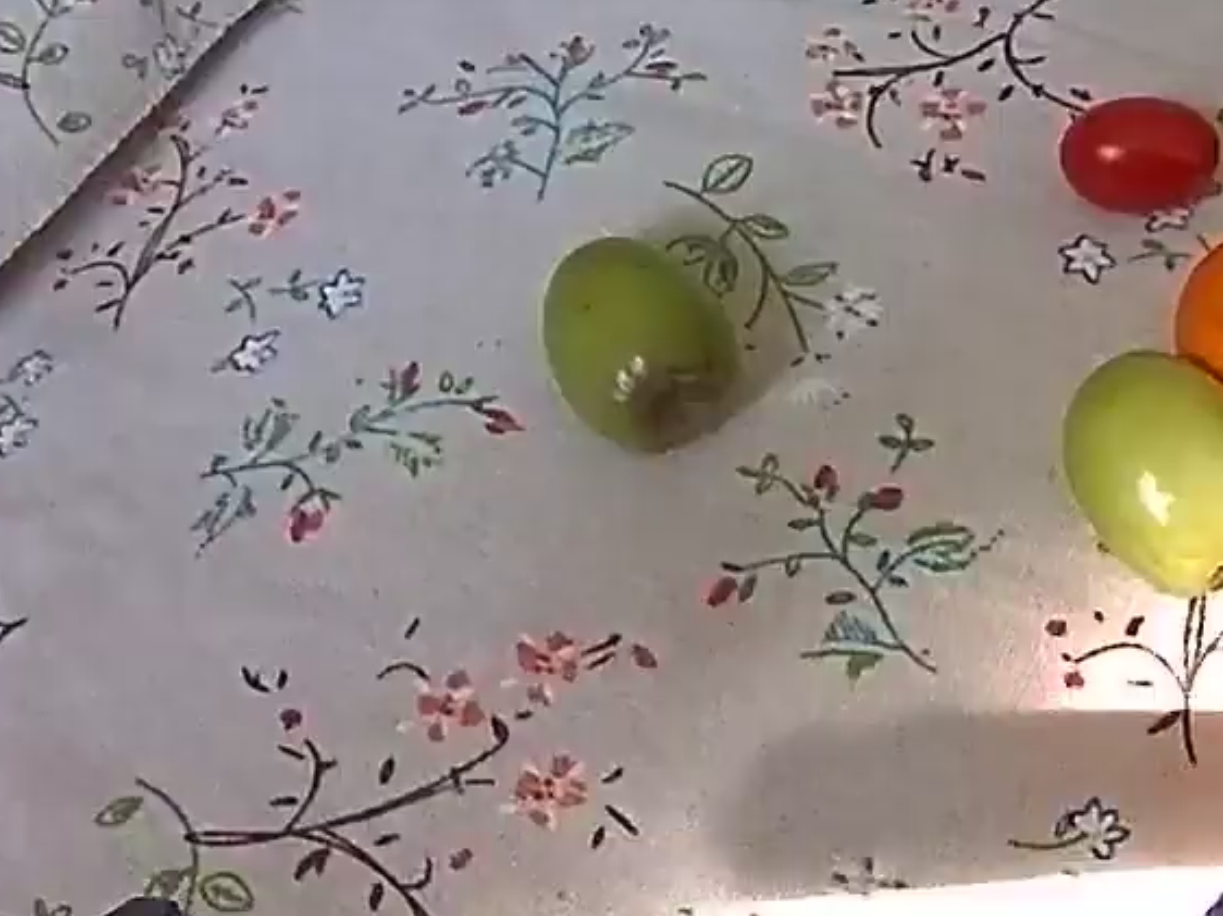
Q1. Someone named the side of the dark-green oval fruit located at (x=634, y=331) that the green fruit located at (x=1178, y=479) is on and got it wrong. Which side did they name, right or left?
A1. left

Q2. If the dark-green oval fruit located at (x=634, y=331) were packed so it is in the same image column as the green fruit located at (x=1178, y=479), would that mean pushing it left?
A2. no

